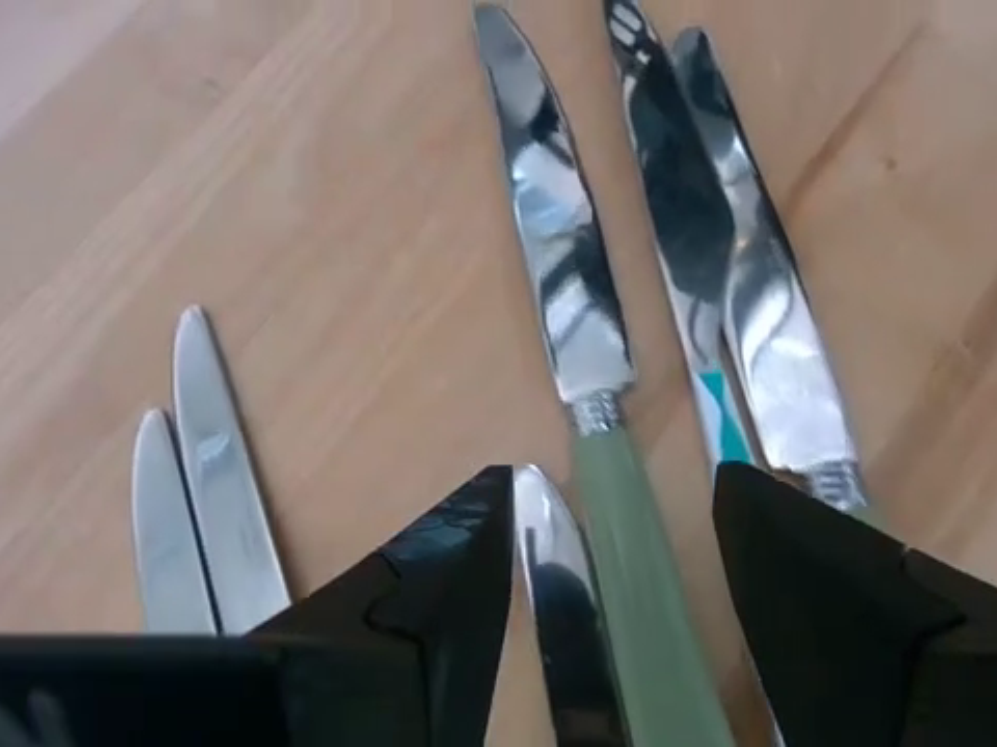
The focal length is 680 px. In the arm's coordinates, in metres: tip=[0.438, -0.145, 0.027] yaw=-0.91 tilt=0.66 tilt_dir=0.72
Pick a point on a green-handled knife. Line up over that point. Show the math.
Green-handled knife: pixel (644, 604)
Spot straight below the gripper: (605, 513)
Offset right in the picture ~ 0.008 m
Offset up in the picture ~ -0.018 m
Picture right, in the arm's axes = (cos(yaw), sin(yaw)) = (cos(-0.91), sin(-0.91)) = (0.614, -0.790)
Picture up, in the arm's axes = (-sin(yaw), cos(yaw)) = (0.790, 0.614)
Move = offset right * picture right + offset up * picture up = 0.008 * (0.614, -0.790) + (-0.018) * (0.790, 0.614) = (-0.009, -0.017) m
Target = tip + move = (0.438, -0.145) + (-0.009, -0.017) = (0.429, -0.162) m
Length of the move = sqrt((-0.009)**2 + (-0.017)**2) = 0.019 m
Already lined up (within 0.02 m)? 0.019 < 0.02, so yes
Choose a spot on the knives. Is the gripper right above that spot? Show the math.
Knives: pixel (553, 231)
Spot straight below the gripper: (605, 513)
Offset right in the picture ~ -0.010 m
Offset up in the picture ~ 0.066 m
Picture right, in the arm's axes = (cos(yaw), sin(yaw)) = (cos(-0.91), sin(-0.91)) = (0.614, -0.790)
Picture up, in the arm's axes = (-sin(yaw), cos(yaw)) = (0.790, 0.614)
Move = offset right * picture right + offset up * picture up = -0.010 * (0.614, -0.790) + 0.066 * (0.790, 0.614) = (0.046, 0.048) m
Target = tip + move = (0.438, -0.145) + (0.046, 0.048) = (0.484, -0.097) m
Length of the move = sqrt(0.046**2 + 0.048**2) = 0.066 m
Lined up (within 0.02 m)? 0.066 >= 0.02, so no
